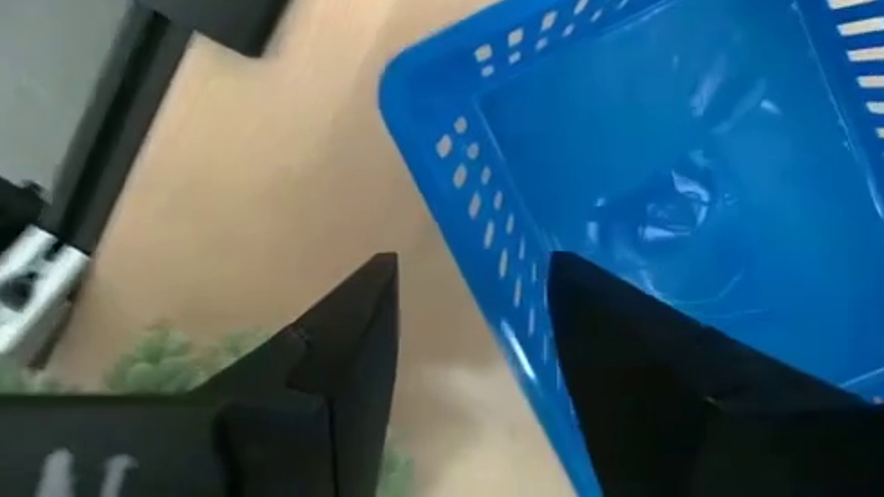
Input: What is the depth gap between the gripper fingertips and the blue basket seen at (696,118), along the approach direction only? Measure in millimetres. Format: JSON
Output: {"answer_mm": 55}
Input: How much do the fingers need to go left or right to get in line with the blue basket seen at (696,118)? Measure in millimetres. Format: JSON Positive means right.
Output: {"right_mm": 63}
